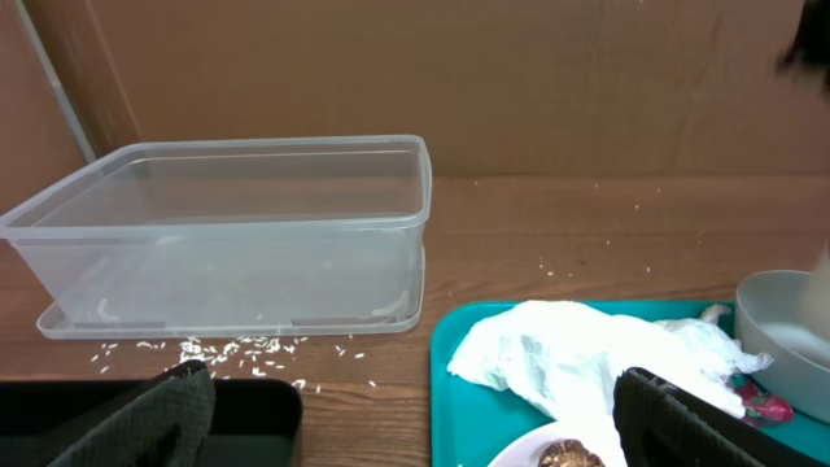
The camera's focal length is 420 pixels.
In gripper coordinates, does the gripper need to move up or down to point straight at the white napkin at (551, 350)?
Down
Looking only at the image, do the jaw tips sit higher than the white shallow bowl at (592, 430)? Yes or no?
Yes
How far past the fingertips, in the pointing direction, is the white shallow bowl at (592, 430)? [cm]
Approximately 9.6 cm
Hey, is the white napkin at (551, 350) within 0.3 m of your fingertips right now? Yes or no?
Yes
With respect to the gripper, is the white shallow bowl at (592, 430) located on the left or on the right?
Right
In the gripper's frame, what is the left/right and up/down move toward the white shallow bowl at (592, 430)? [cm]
10.1 cm right, 13.5 cm down
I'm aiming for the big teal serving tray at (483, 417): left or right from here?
Right
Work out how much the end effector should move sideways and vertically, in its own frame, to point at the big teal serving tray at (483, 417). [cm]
4.3 cm right, 15.1 cm down
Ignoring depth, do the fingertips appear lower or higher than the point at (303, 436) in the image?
Higher
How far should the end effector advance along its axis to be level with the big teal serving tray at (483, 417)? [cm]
Approximately 11.9 cm
